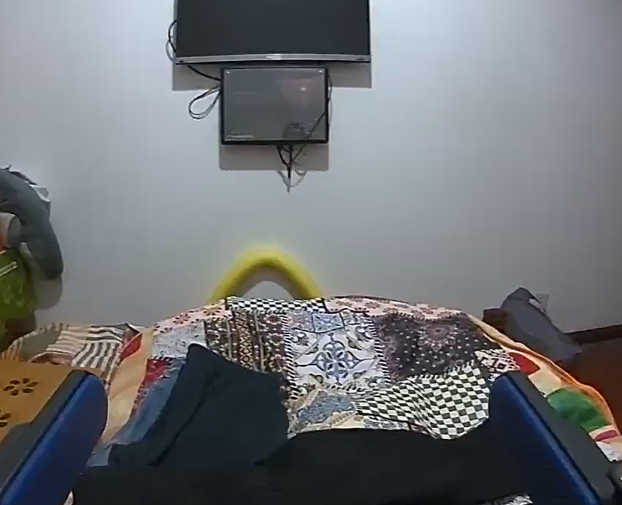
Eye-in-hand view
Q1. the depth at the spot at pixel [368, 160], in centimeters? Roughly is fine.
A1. 174 cm

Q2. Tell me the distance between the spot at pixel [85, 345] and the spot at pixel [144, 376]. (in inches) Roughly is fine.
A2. 14 in

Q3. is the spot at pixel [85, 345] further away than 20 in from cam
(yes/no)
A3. yes

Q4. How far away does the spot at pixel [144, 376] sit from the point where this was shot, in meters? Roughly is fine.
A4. 0.82 m

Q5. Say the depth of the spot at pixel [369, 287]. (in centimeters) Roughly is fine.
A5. 186 cm

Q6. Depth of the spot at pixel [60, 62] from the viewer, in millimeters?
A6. 1521 mm

